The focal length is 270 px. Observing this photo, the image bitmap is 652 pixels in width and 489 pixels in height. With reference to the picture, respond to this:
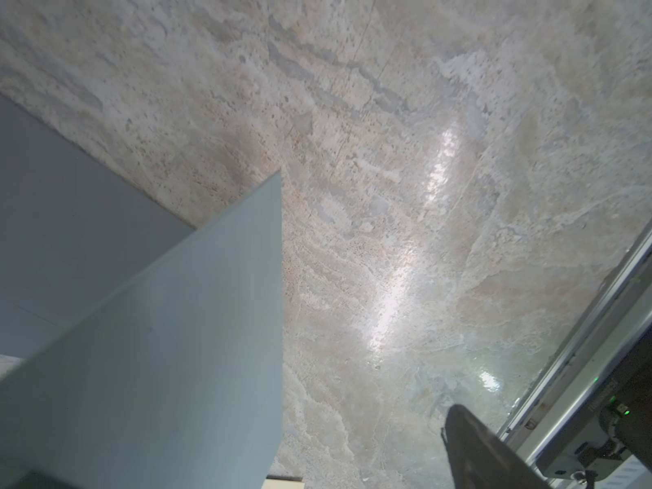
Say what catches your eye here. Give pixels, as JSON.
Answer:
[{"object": "teal envelope", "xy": [153, 360]}]

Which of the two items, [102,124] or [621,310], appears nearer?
[102,124]

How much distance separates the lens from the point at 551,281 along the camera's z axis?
0.19 metres

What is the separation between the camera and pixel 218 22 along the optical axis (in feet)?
0.40

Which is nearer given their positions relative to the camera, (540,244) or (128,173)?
(128,173)

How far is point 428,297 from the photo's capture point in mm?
184

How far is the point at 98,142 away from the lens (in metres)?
0.14

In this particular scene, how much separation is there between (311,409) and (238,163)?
185mm

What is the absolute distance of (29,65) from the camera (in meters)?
0.12

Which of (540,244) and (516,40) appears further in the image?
(540,244)

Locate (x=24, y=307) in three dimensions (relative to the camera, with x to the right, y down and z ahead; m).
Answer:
(-0.189, 0.037, 0.164)

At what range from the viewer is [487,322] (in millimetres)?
196

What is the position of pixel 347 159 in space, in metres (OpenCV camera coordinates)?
(0.011, -0.041, 0.147)

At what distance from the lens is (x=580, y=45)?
0.14 metres

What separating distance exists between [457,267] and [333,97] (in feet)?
0.40

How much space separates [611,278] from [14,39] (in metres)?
0.35

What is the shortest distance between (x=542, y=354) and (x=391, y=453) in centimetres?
15.2

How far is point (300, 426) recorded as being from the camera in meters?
0.23
